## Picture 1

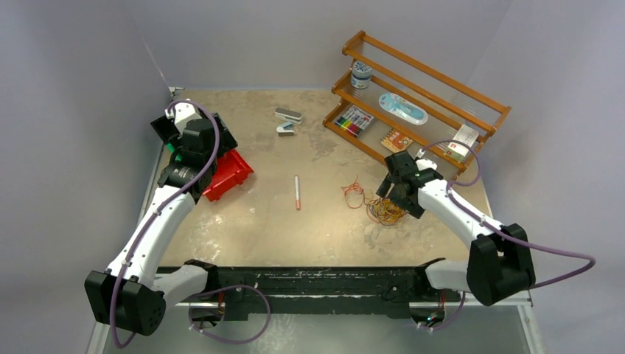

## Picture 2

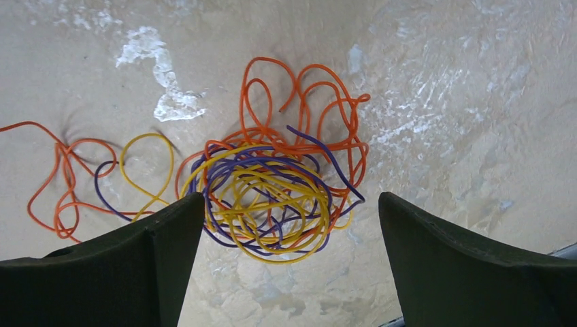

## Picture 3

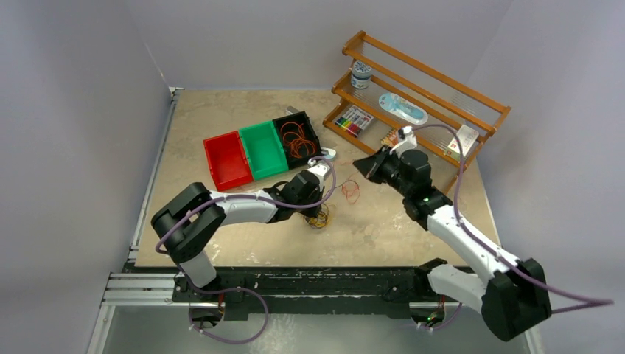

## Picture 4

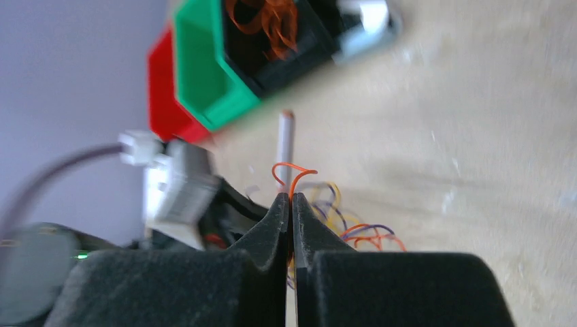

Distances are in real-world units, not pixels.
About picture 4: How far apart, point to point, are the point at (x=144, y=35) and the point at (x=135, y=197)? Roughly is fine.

40 centimeters

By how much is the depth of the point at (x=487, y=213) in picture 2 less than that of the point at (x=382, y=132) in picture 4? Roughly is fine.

6 centimeters

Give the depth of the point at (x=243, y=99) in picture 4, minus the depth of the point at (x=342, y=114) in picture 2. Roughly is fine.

18 centimeters

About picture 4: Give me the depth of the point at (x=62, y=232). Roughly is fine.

18 centimeters

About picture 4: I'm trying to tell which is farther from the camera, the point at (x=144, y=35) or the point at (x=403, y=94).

The point at (x=144, y=35)

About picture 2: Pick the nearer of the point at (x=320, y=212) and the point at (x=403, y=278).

The point at (x=403, y=278)

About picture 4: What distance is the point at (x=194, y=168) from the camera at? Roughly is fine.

18 centimeters

